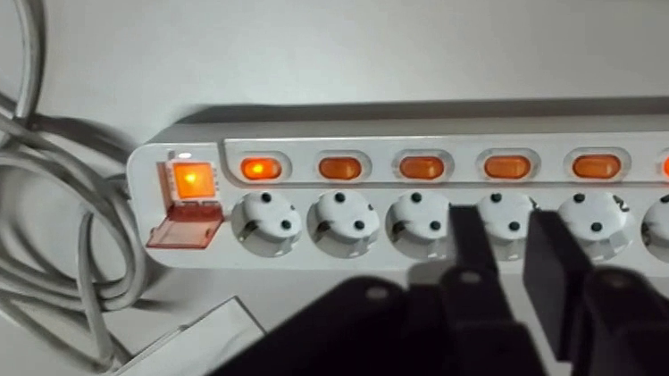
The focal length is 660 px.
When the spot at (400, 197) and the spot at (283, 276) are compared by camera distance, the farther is the spot at (283, 276).
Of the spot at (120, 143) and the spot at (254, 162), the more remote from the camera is the spot at (120, 143).
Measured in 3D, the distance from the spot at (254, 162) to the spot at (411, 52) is 10.1 cm.
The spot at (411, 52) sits 34.3 cm from the camera.
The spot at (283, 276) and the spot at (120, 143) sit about 12.7 cm from each other.
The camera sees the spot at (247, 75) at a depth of 36.8 cm.
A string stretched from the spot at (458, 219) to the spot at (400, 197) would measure 17.7 cm.
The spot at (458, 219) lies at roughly 15.9 cm from the camera.
